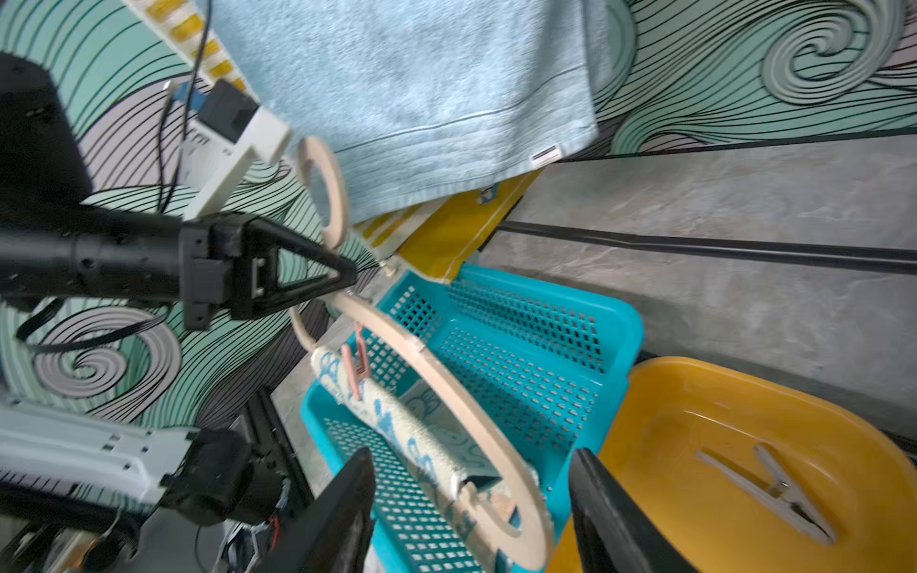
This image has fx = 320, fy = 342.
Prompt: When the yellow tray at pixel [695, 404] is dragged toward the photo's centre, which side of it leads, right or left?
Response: left

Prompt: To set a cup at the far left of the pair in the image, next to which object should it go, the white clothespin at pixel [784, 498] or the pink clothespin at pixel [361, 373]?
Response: the pink clothespin

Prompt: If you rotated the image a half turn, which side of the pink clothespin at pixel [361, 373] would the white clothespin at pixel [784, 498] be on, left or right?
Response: left

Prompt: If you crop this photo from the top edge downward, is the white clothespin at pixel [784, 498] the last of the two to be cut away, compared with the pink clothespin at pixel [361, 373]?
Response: yes

